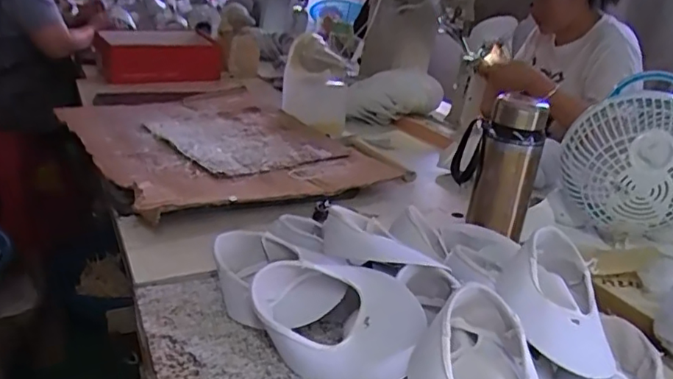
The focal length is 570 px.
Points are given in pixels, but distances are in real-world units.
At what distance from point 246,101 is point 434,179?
0.532 m

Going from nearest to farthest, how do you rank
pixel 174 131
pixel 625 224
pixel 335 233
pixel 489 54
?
pixel 335 233
pixel 625 224
pixel 174 131
pixel 489 54

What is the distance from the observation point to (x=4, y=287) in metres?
1.646

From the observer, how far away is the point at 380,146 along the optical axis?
1.267 m

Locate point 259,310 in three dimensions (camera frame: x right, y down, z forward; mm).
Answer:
(-68, 106, 499)

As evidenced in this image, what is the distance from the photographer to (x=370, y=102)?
146.3 cm

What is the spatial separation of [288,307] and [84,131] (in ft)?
2.327

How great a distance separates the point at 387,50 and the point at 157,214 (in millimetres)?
1094

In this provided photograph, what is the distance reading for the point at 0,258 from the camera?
1642mm

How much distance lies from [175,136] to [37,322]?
845 millimetres

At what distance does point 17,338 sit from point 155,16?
1372 millimetres

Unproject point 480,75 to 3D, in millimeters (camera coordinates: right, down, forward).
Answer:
(353, -279, 1415)

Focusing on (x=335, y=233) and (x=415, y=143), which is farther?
(x=415, y=143)

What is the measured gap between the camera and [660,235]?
2.848 feet

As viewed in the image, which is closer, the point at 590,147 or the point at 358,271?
the point at 358,271

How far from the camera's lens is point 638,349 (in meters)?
0.577

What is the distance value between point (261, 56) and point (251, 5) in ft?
2.436

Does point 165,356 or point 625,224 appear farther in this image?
point 625,224

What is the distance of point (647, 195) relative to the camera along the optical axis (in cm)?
78.9

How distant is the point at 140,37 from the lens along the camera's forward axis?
5.842 feet

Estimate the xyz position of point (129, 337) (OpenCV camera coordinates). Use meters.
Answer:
(-0.598, 0.426, 1.646)

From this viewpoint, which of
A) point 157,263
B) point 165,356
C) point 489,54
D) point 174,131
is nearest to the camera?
point 165,356

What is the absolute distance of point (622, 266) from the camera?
789 mm
